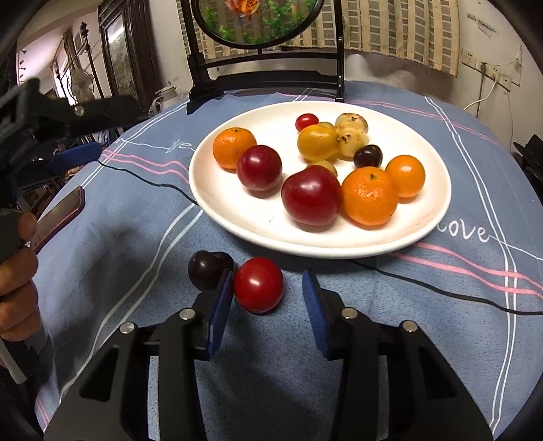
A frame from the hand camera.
Measure the straight-line distance from the biggest at (370, 195) to the yellow tomato at (317, 142). A rough figure will do. Answer: 3 in
What's the distance to the biggest at (370, 195) from the camera position? A rough figure will do. Answer: 5 in
Depth check: which is nearer the camera, the small dark plum at (367, 156) or pixel (157, 302)? Answer: pixel (157, 302)
What is the distance between the small dark plum at (367, 156) and pixel (295, 79), measured point to point? A rough figure will do. Answer: 12 in
